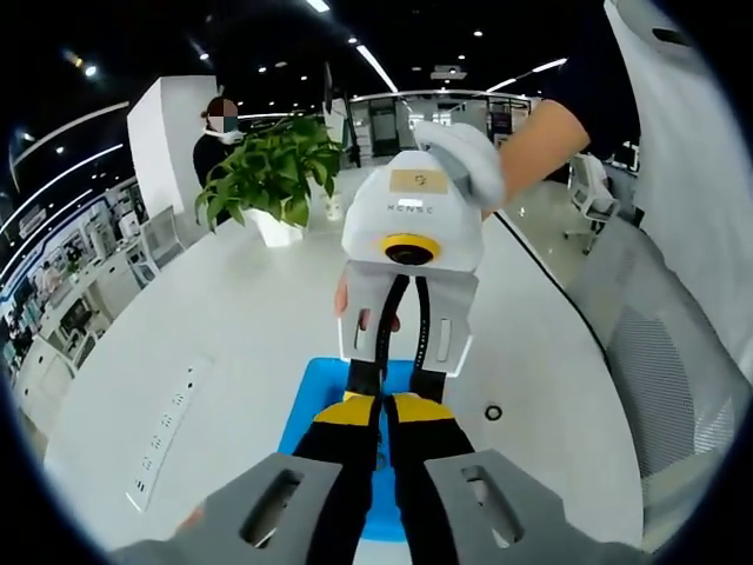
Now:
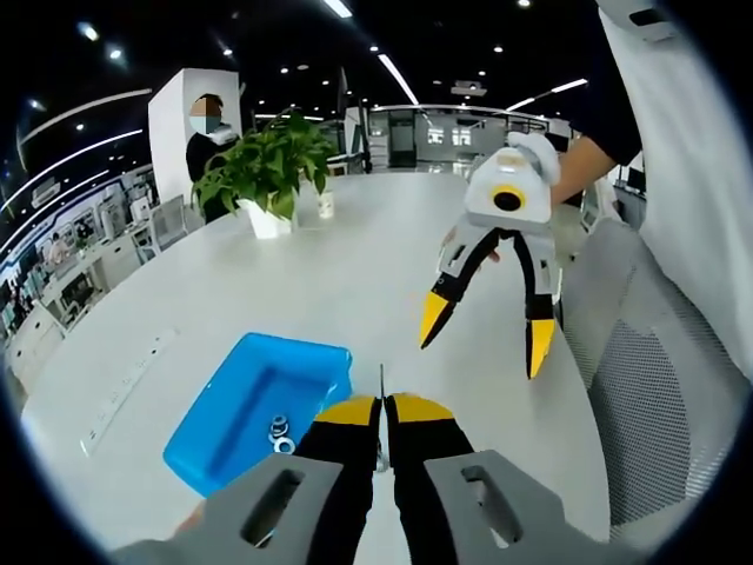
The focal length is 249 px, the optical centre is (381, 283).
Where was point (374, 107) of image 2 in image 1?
[353, 98]
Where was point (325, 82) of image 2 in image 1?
[303, 78]
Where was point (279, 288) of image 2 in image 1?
[312, 301]
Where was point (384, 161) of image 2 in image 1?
[367, 151]
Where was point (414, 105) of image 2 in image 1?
[394, 93]
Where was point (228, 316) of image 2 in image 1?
[266, 336]
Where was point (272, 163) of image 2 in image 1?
[283, 170]
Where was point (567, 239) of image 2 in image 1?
[557, 217]
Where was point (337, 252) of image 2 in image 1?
hidden
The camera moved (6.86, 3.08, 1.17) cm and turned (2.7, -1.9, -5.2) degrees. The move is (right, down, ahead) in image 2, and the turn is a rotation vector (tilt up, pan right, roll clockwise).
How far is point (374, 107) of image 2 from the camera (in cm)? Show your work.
Match in image 1: (353, 98)
Lens distortion: too large to triangulate
Depth by eye ≈ 474.7 cm
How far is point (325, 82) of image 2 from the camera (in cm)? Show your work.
Match in image 1: (303, 78)
Lens distortion: too large to triangulate
Depth by eye ≈ 350.1 cm
